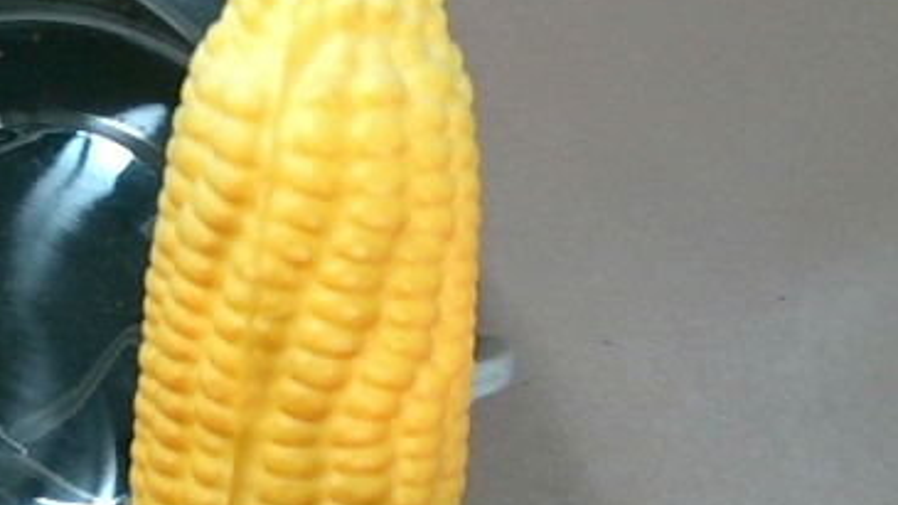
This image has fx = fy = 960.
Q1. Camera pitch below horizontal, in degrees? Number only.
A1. 86

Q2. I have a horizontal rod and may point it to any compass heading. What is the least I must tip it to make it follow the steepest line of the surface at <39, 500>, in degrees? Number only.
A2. 19

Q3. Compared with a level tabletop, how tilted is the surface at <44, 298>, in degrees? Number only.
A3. 6

